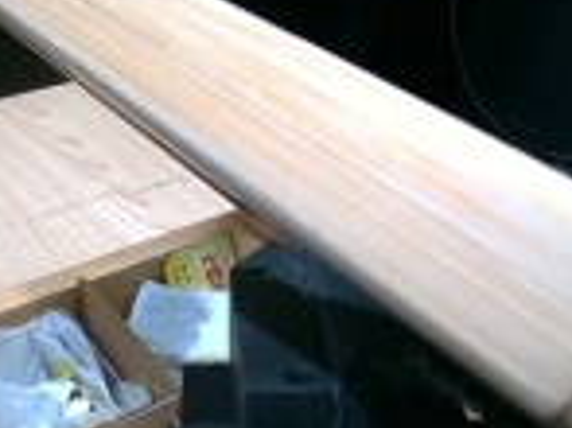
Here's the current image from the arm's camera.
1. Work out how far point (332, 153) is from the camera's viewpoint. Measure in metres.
I'd say 0.073 metres.
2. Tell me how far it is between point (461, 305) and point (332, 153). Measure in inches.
I'd say 0.7 inches.
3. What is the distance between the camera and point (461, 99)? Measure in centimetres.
It's 179.1 centimetres away.
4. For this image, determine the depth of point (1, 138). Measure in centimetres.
The camera is 54.5 centimetres from point (1, 138).
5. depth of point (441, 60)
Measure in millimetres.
1741 millimetres or so.
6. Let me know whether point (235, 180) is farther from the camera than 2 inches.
Yes
